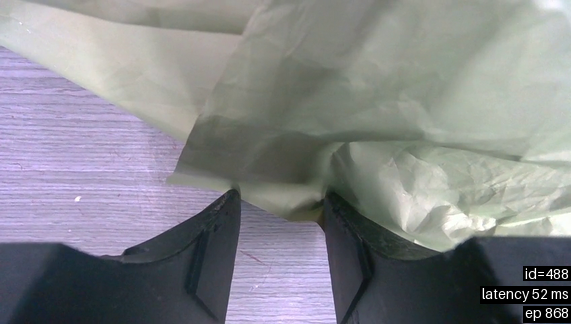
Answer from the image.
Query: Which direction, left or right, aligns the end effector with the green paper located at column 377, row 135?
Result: right
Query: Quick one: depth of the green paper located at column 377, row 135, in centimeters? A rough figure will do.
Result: 15 centimetres
